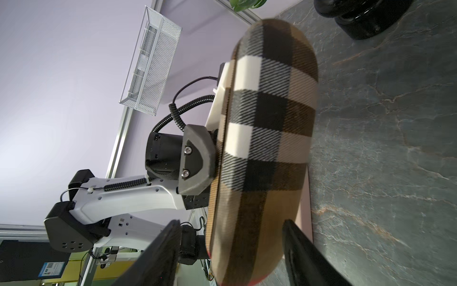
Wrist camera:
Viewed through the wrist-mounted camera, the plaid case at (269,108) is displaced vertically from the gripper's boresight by 6.6 centimeters up.
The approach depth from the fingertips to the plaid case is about 1.2 centimeters.
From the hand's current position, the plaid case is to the right.
